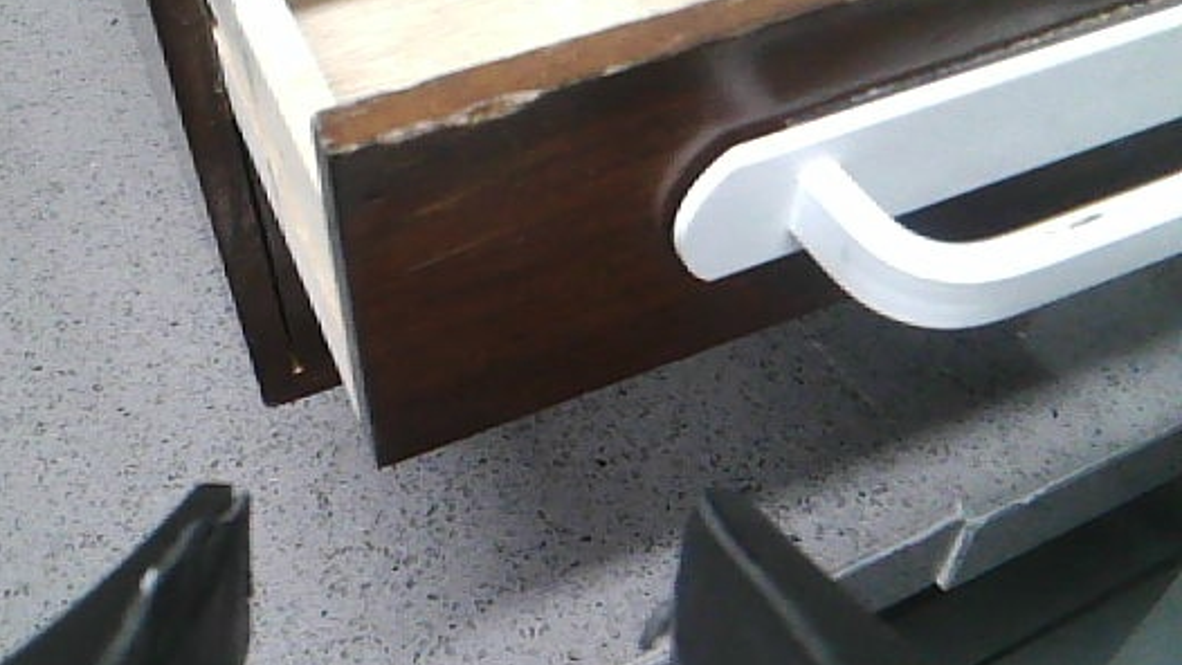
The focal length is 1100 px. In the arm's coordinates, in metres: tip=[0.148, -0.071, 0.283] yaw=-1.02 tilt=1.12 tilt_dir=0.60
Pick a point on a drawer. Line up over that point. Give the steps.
Drawer: pixel (508, 248)
Where the gripper would land: below the image
Gap right in the image ≈ 0.006 m
Gap up in the image ≈ 0.067 m
Image right, in the arm's axes = (cos(yaw), sin(yaw)) = (cos(-1.02), sin(-1.02)) = (0.523, -0.852)
Image up, in the arm's axes = (-sin(yaw), cos(yaw)) = (0.852, 0.523)
Move = gap right × image right + gap up × image up = 0.006 × (0.523, -0.852) + 0.067 × (0.852, 0.523) = (0.060, 0.030) m
Goal = tip + move = (0.148, -0.071) + (0.060, 0.030) = (0.208, -0.041) m
Distance to move = √(0.060² + 0.030²) = 0.067 m
Already lined up (within 0.02 m)? 0.067 ≥ 0.02, so no
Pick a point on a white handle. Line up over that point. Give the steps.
White handle: pixel (933, 183)
Where the gripper would land: below the image
Gap right in the image ≈ 0.083 m
Gap up in the image ≈ 0.092 m
Image right, in the arm's axes = (cos(yaw), sin(yaw)) = (cos(-1.02), sin(-1.02)) = (0.523, -0.852)
Image up, in the arm's axes = (-sin(yaw), cos(yaw)) = (0.852, 0.523)
Move = gap right × image right + gap up × image up = 0.083 × (0.523, -0.852) + 0.092 × (0.852, 0.523) = (0.122, -0.023) m
Goal = tip + move = (0.148, -0.071) + (0.122, -0.023) = (0.270, -0.094) m
Distance to move = √(0.122² + (-0.023)²) = 0.124 m
Already lined up (within 0.02 m)? 0.124 ≥ 0.02, so no
